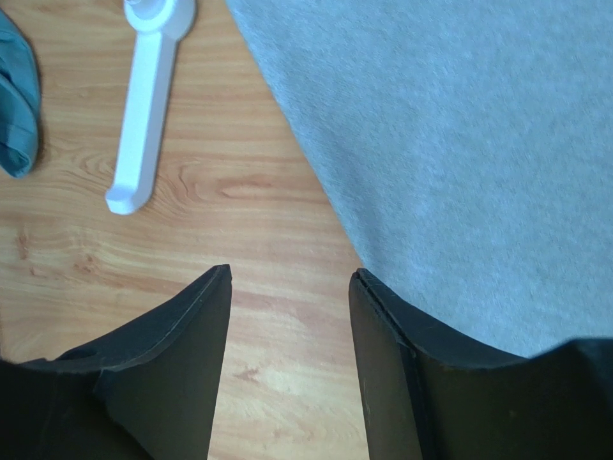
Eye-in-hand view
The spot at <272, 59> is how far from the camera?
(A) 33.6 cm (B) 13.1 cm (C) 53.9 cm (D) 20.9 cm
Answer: (A)
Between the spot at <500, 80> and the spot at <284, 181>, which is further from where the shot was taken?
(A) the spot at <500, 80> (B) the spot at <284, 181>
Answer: (B)
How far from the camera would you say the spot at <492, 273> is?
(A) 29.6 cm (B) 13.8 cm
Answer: (A)
